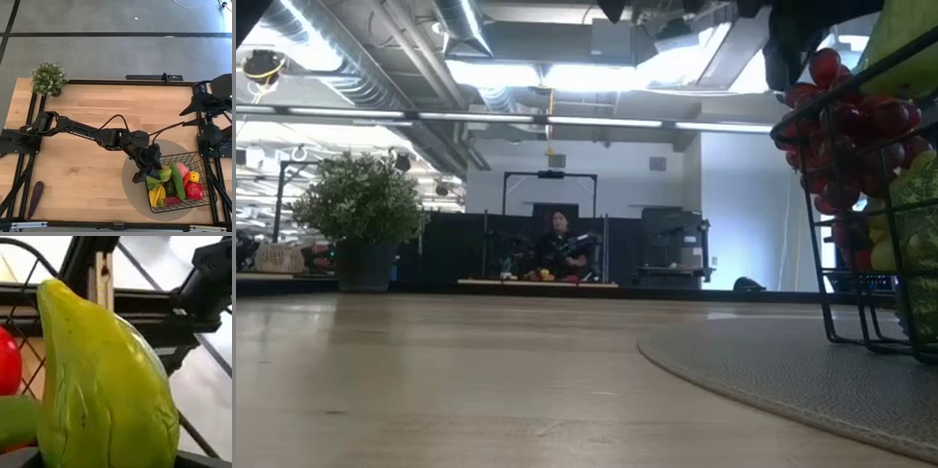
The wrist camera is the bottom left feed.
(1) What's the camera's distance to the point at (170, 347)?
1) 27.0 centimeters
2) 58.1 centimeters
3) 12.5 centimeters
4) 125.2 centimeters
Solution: 2
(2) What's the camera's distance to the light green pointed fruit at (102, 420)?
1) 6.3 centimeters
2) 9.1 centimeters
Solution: 2
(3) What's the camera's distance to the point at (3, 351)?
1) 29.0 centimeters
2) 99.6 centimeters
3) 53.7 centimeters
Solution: 1
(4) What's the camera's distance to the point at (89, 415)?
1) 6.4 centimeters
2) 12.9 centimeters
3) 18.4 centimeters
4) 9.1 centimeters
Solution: 4
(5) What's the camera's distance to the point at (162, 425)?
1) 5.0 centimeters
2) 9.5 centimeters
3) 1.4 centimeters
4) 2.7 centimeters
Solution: 2
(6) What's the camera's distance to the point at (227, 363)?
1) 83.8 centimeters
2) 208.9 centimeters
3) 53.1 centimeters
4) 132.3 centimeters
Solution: 2
